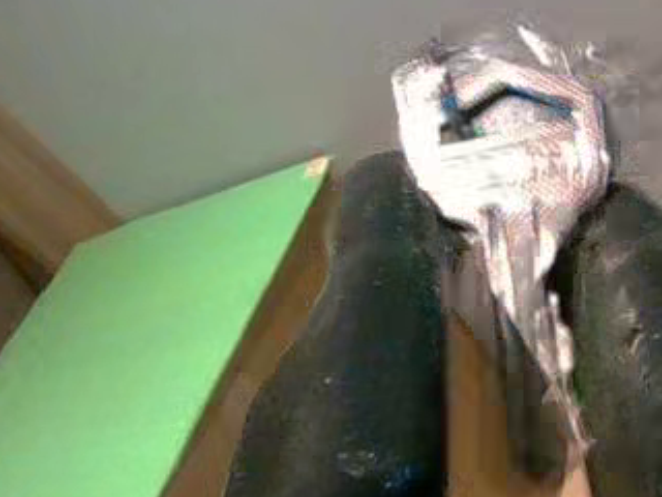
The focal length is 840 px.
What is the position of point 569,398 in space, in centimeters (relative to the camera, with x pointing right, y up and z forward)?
(2.3, -1.5, 8.1)

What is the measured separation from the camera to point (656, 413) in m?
0.061

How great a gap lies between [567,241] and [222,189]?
2.695ft

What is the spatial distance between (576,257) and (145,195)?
890 mm

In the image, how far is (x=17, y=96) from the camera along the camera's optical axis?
891mm

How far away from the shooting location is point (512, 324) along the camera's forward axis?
3.19 inches

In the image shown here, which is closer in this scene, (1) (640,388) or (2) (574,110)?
(1) (640,388)

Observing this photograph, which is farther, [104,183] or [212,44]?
[104,183]

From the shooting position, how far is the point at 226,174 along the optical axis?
2.841ft

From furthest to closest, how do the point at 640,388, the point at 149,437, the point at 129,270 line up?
the point at 129,270 → the point at 149,437 → the point at 640,388

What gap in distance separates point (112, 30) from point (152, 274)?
23.8 centimetres

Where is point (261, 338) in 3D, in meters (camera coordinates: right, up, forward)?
(-0.054, -0.069, 0.688)

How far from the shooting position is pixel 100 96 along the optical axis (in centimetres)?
84.6

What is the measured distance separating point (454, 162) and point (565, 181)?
0.040ft

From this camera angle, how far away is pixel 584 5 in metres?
0.553

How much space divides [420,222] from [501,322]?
1.3 cm

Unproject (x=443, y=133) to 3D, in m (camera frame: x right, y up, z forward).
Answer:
(0.012, 0.013, 0.091)

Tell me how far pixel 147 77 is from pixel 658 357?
784mm

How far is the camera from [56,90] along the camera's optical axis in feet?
2.833

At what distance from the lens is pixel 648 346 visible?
0.065 meters

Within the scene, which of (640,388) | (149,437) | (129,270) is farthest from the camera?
(129,270)

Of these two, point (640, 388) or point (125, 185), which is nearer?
point (640, 388)

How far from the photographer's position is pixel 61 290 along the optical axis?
0.983m
